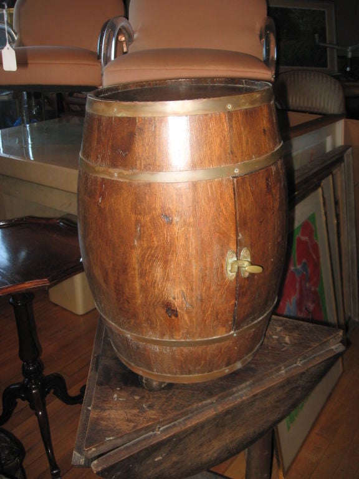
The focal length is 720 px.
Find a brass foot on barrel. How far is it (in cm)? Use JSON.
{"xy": [152, 383], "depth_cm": 135.9}
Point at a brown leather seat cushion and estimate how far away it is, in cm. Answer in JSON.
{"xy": [183, 65], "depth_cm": 211.1}
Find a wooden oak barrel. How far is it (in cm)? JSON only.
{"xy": [182, 221], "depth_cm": 124.0}
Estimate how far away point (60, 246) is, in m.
1.775
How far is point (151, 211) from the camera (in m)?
1.241
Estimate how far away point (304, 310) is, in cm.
202.8
